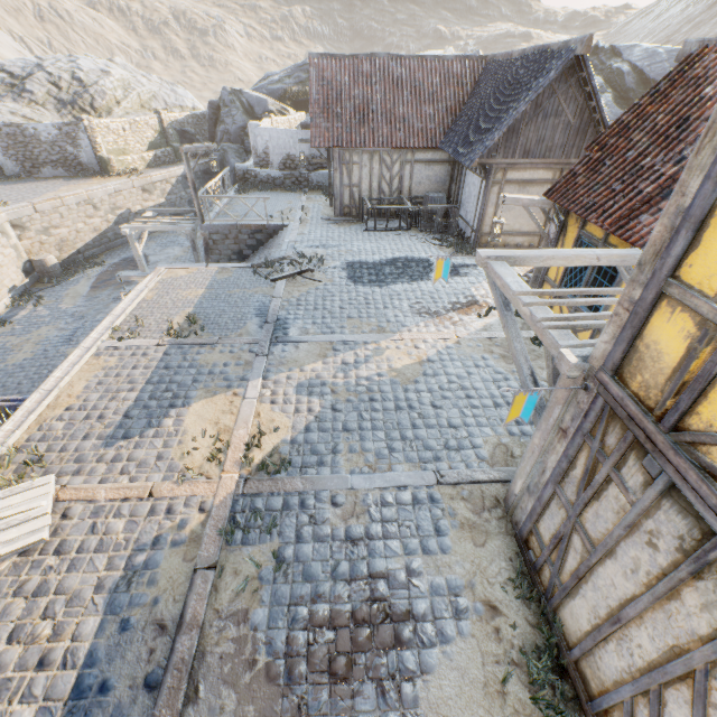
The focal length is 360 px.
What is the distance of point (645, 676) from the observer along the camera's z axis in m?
2.92

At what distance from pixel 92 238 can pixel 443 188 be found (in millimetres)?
20256

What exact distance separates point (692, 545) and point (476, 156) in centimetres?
1203

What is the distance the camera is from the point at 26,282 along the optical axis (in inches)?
710

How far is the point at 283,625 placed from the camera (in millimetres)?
4277

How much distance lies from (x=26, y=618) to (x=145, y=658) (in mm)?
1640

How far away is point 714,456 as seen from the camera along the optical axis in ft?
7.67

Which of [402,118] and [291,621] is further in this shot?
[402,118]

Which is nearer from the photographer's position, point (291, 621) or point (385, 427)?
point (291, 621)

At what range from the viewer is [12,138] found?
22.0 metres

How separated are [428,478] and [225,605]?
332 cm

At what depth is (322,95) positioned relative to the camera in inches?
597

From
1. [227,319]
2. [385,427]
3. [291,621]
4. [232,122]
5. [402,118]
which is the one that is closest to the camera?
[291,621]

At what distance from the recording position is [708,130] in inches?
92.0

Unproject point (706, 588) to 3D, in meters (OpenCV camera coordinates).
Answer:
(2.37, 1.57, 2.44)

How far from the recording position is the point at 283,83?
3091 cm

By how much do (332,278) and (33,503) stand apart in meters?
8.96

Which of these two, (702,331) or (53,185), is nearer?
(702,331)

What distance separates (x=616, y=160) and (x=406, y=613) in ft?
30.7

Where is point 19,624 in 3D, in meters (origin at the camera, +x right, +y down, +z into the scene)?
(-4.03, 3.17, 4.27)

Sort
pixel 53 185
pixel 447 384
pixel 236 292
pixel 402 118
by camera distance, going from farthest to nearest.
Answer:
pixel 53 185, pixel 402 118, pixel 236 292, pixel 447 384

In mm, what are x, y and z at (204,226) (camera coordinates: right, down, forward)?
(-6929, -5921, 16125)

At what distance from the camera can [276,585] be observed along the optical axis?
4621 millimetres
